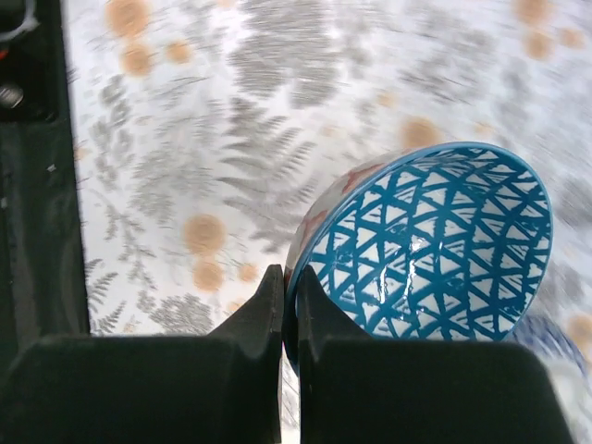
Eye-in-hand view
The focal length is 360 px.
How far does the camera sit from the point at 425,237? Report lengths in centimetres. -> Close to 18.3 cm.
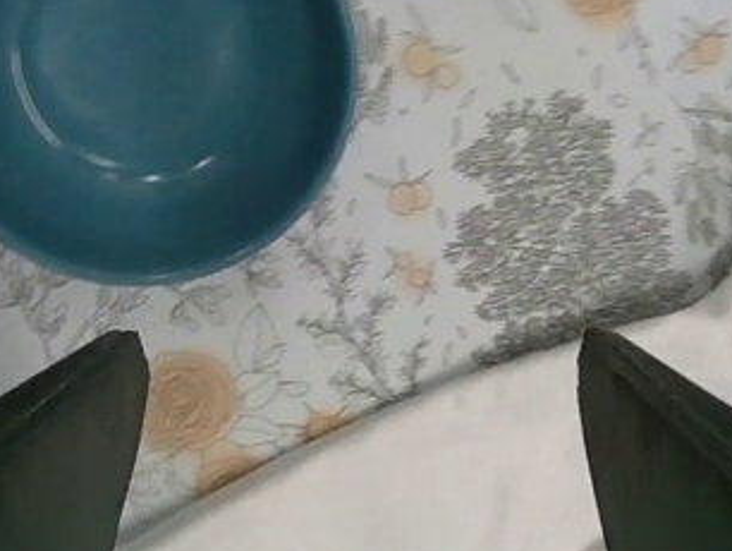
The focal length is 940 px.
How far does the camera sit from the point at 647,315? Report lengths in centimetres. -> Close to 36.4 cm.
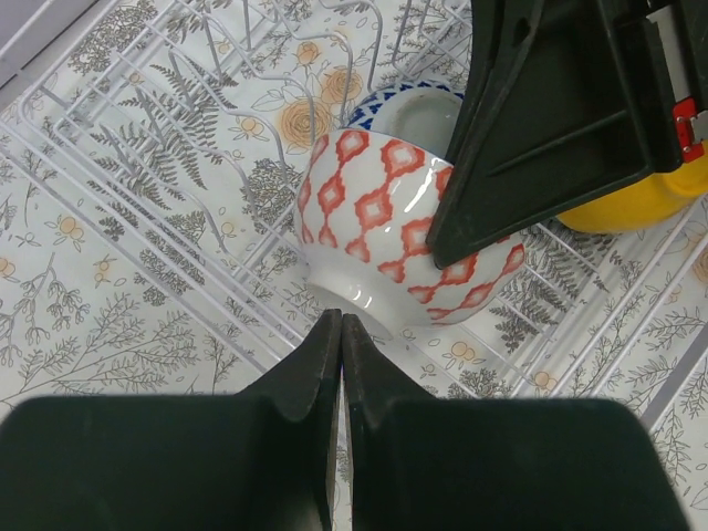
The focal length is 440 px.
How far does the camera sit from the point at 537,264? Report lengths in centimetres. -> Close to 30.9 cm.
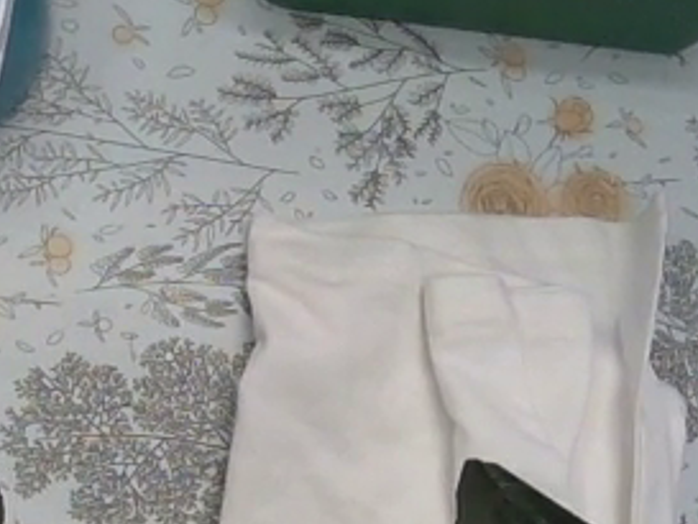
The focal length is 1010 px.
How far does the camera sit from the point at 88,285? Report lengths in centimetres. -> Close to 39.4 cm.
